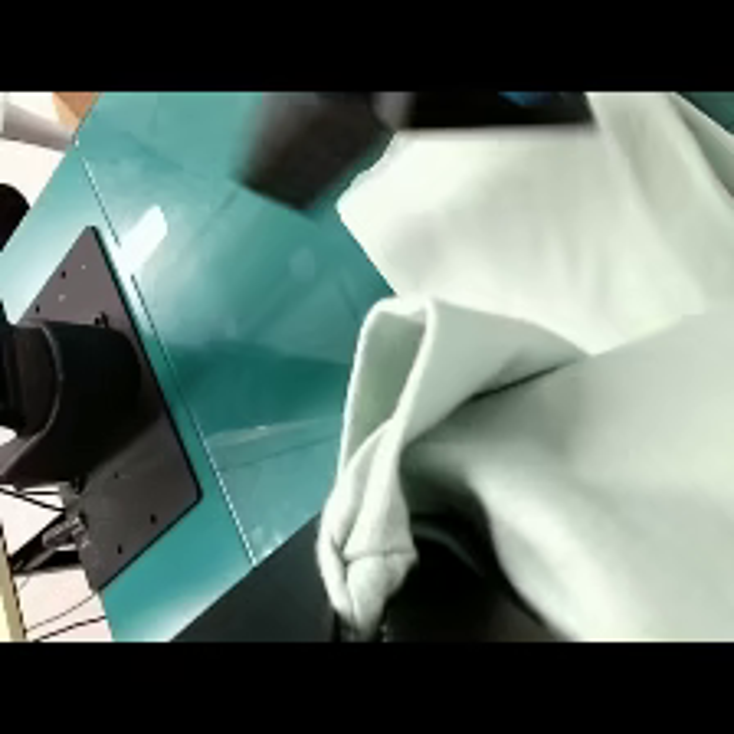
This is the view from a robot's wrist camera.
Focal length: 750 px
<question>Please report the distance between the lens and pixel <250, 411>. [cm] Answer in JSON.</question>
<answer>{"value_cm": 53.2}</answer>
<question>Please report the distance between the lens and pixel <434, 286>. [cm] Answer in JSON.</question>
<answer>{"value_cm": 43.3}</answer>
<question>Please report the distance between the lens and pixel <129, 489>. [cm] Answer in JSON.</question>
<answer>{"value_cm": 61.8}</answer>
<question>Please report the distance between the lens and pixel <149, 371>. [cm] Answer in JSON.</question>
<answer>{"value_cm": 60.5}</answer>
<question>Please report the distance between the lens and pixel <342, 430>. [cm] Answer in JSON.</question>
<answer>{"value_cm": 47.6}</answer>
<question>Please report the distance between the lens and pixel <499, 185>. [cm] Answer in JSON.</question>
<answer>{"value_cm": 40.6}</answer>
